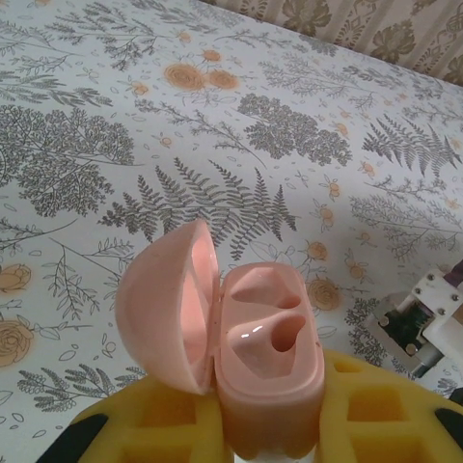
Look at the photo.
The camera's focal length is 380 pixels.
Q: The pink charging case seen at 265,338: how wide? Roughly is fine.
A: 2 inches.
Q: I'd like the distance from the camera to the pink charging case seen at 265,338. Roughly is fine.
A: 3 inches.
